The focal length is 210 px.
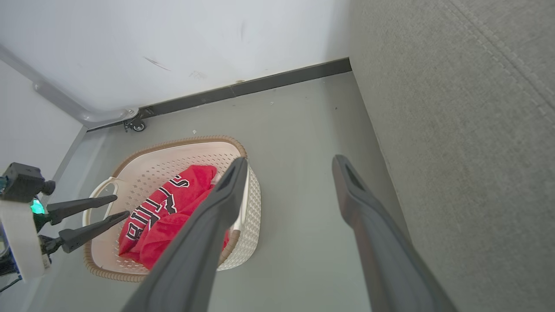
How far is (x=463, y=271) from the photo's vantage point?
16.6 cm

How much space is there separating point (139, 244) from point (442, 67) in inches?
18.69

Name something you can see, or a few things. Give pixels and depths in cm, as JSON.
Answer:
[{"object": "pale wall", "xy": [194, 43], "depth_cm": 52.3}]

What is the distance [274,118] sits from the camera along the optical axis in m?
0.591

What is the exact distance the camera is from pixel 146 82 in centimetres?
61.5

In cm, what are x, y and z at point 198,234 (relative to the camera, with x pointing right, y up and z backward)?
(-2.5, -2.5, -6.8)

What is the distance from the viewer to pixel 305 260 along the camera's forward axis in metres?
0.396

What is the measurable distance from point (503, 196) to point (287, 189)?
0.371 m

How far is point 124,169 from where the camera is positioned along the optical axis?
0.422 metres

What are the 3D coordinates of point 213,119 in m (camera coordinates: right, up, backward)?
(-0.199, 0.109, -0.653)

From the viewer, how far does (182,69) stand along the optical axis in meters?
0.587

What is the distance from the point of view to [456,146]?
16.0cm

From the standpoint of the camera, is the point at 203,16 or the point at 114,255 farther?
the point at 203,16

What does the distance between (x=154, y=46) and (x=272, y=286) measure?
23.89 inches

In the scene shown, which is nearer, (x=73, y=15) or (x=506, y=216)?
(x=506, y=216)

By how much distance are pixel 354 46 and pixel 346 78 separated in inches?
8.55

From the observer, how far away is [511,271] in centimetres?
12.6

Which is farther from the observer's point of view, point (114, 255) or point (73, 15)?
point (73, 15)
